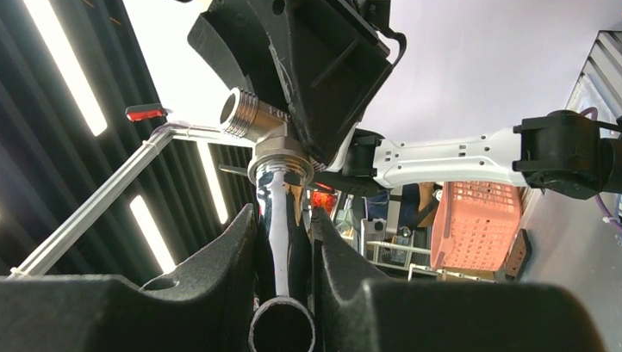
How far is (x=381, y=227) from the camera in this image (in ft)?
3.21

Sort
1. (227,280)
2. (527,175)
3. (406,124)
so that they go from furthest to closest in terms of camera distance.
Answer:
(406,124) > (527,175) > (227,280)

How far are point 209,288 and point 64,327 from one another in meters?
0.04

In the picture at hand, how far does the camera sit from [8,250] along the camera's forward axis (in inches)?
76.41

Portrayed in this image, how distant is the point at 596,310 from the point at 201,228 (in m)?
4.01

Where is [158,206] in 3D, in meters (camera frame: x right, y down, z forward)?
(-1.336, 0.263, 3.210)

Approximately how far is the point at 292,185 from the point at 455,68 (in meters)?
0.68

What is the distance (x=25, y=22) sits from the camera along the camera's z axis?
1700mm

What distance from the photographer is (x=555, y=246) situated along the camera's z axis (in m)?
0.68

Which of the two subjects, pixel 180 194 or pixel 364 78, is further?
pixel 180 194

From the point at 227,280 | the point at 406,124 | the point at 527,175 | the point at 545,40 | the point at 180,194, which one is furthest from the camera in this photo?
the point at 180,194

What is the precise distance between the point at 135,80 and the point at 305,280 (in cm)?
287.3

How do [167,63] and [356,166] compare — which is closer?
[356,166]

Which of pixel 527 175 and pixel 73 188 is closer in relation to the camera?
pixel 527 175

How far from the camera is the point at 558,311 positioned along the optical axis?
0.03 metres

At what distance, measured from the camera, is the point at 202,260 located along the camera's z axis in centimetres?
8.9

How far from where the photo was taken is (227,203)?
4.12 meters

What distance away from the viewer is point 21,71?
172.0cm

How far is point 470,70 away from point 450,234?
412mm

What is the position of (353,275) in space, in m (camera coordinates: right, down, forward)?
(0.009, 0.021, 0.080)

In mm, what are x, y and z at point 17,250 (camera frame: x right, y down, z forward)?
(-1611, 407, 1991)

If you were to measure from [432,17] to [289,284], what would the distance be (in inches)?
26.64

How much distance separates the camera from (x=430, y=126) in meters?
0.81
